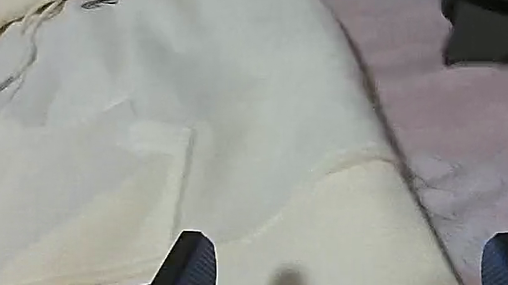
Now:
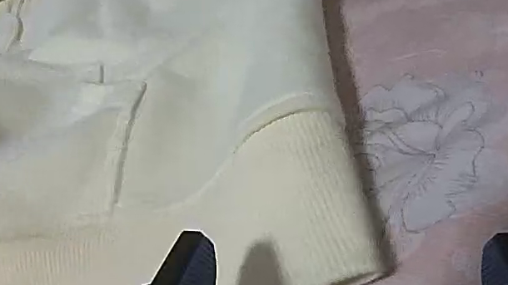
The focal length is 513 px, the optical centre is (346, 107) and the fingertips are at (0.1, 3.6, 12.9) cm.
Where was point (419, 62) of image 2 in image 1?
[438, 137]
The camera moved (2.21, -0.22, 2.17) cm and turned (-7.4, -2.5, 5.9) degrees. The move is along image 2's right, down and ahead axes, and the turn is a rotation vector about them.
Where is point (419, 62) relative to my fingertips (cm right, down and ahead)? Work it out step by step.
Same point in image 1: (438, 137)
Lens distortion: small
With the camera's turn undone = (438, 137) rotated by (7.4, 2.5, -5.9) degrees = (461, 60)
Shift in x = 461 − 419 = 42 px
Pixels from centre = 461 − 346 = 115 px
Depth = (focal length × move right − pixels from centre × move ahead) / shift = (513 × 2.21 − 115 × 2.17) / 42 = (1133.73 − 249.55) / 42 = 884.18 / 42 = 21.1 cm
Right of the camera = (x − centre x) × depth / focal length = (419 − 346) × 21.1 / 513 = 3.0 cm
Down from the camera = (y − centre y) × depth / focal length = (62 − 107) × 21.1 / 513 = -1.9 cm
Offset = (right, down, depth) − fingertips = (3.0, -1.9, 21.1) − (0.1, 3.6, 12.9) = (2.9, -5.5, 8.2) cm
Between the fingers? no
